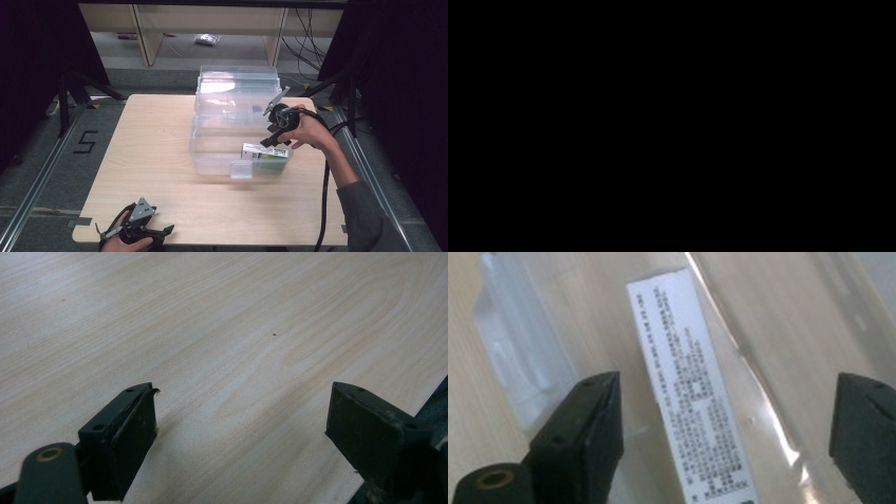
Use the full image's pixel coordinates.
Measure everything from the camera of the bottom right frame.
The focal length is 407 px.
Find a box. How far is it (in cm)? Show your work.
Pixel: (697, 430)
Edge pixels: (671, 449), (736, 431)
Apparent size = sqrt((736 - 671)^2 + (449 - 431)^2) = 67 px
Actual size: about 2.6 cm
Depth = focal length * actual size / apparent size = 407 * 2.6 / 67 = 15.8 cm
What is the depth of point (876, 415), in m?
0.084
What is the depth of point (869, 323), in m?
0.266
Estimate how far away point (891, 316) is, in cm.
26.7
